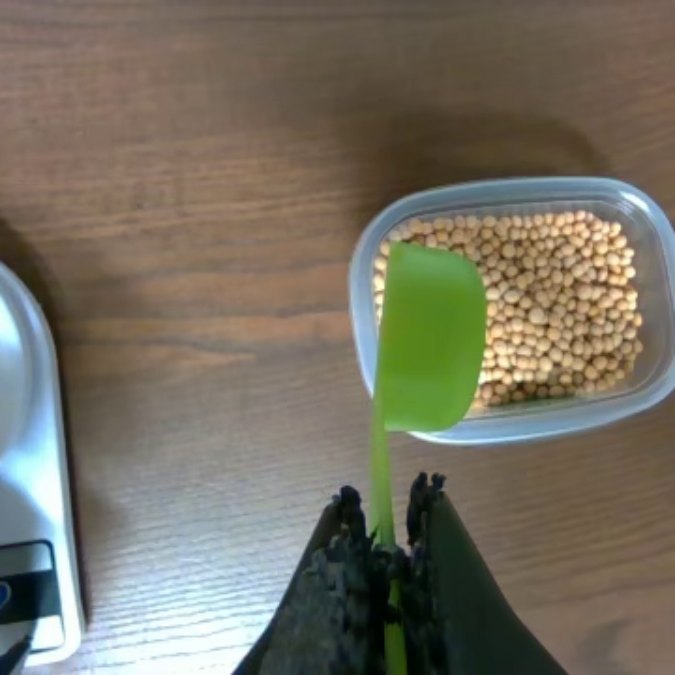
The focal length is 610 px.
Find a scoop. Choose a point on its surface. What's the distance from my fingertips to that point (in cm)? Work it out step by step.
Where the fingertips would meet: at (370, 557), depth ≈ 9.5 cm
Scoop: at (434, 319), depth ≈ 12.2 cm
Forward = object depth - fingertip depth = 12.2 - 9.5 = 2.7 cm
Right of the fingertips ≈ 1.3 cm
Down from the fingertips ≈ -3.8 cm
Straight-line distance = √(forward² + right² + down²) = √(2.7² + 1.3² + (-3.8)²) = 4.8 cm
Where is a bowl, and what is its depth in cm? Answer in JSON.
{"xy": [529, 420], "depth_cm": 27.8}
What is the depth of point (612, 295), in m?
0.308
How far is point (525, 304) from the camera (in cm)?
30.0
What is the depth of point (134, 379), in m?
0.326
